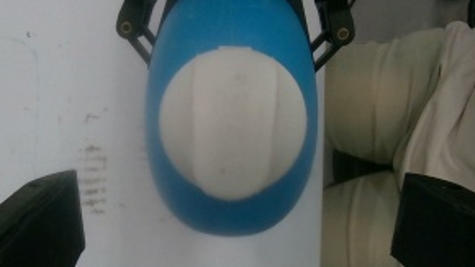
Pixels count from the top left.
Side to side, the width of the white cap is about 1.3 in.
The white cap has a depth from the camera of 3.0 in.
